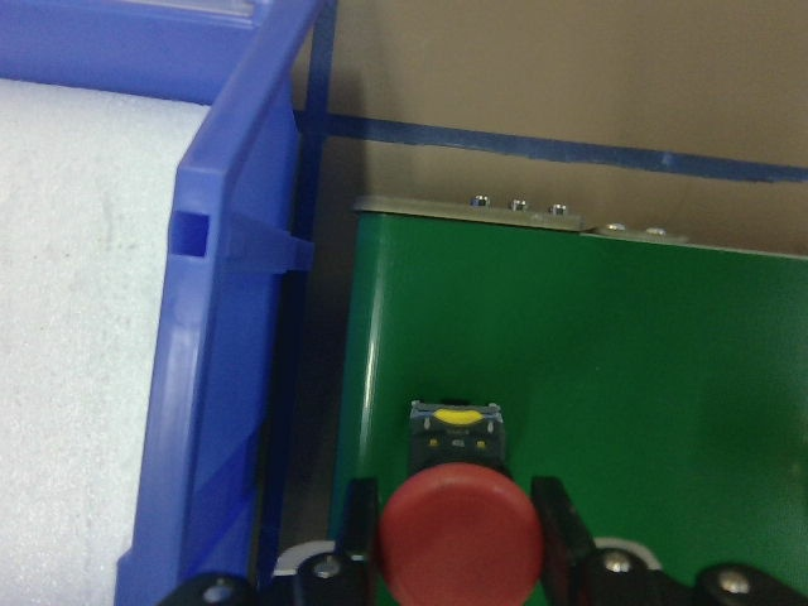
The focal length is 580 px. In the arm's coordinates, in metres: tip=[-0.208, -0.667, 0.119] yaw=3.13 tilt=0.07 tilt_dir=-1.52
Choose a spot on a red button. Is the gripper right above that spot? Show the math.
Red button: pixel (458, 527)
Going straight down, the gripper lands at: (452, 514)
Offset right in the picture ≈ 0.000 m
Offset up in the picture ≈ 0.004 m
Picture right, in the arm's axes = (cos(yaw), sin(yaw)) = (cos(3.13), sin(3.13)) = (-1.000, 0.012)
Picture up, in the arm's axes = (-sin(yaw), cos(yaw)) = (-0.012, -1.000)
Move = offset right × picture right + offset up × picture up = 0.000 × (-1.000, 0.012) + 0.004 × (-0.012, -1.000) = (0.000, -0.004) m
Target = tip + move = (-0.208, -0.667) + (0.000, -0.004) = (-0.208, -0.671) m
Length of the move = √(0.000² + (-0.004)²) = 0.004 m
Lined up (within 0.02 m)? 0.004 < 0.02, so yes
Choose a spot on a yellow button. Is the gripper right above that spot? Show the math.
Yellow button: pixel (456, 417)
Going straight down, the gripper lands at: (452, 514)
Offset right in the picture ≈ 0.003 m
Offset up in the picture ≈ 0.022 m
Picture right, in the arm's axes = (cos(yaw), sin(yaw)) = (cos(3.13), sin(3.13)) = (-1.000, 0.012)
Picture up, in the arm's axes = (-sin(yaw), cos(yaw)) = (-0.012, -1.000)
Move = offset right × picture right + offset up × picture up = 0.003 × (-1.000, 0.012) + 0.022 × (-0.012, -1.000) = (-0.003, -0.022) m
Target = tip + move = (-0.208, -0.667) + (-0.003, -0.022) = (-0.211, -0.689) m
Length of the move = √((-0.003)² + (-0.022)²) = 0.022 m
Lined up (within 0.02 m)? 0.022 ≥ 0.02, so no
